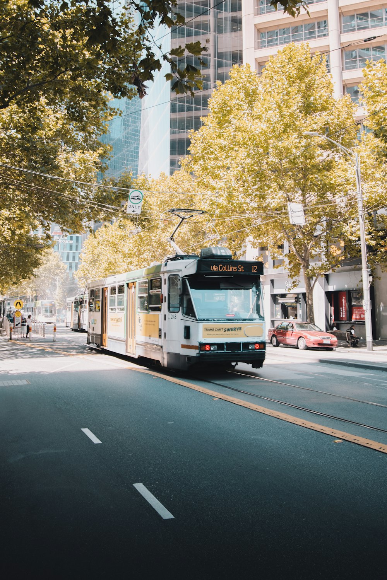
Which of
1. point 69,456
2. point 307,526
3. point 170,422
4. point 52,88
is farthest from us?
point 52,88

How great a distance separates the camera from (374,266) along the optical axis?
24.9 metres

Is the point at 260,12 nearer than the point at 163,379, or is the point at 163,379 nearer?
the point at 163,379

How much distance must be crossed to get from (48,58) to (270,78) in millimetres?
19177

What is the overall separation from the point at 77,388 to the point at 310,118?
20.1 m

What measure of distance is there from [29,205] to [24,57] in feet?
37.4

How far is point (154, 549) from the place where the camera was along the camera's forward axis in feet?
11.0

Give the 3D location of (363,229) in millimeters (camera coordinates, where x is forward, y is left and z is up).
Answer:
(21266, -7760, 2775)

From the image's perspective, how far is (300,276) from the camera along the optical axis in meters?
33.9

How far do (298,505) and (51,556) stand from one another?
2111mm

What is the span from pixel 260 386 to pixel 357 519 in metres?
6.83

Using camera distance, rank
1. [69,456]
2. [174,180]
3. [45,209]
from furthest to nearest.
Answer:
1. [174,180]
2. [45,209]
3. [69,456]

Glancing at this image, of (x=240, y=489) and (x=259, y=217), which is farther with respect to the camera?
(x=259, y=217)

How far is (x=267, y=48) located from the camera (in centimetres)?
3919

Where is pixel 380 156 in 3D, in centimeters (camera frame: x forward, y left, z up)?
(1739, -697, 496)

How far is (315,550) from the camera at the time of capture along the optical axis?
3.35 meters

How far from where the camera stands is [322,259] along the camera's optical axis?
3100cm

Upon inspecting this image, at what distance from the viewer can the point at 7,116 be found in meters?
17.6

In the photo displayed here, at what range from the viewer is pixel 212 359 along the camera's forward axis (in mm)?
11328

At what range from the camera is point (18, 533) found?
3627 millimetres

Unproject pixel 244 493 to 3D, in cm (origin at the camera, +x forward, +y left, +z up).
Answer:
(440, -48, -192)

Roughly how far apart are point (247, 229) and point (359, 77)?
57.1 feet

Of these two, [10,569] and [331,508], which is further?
[331,508]
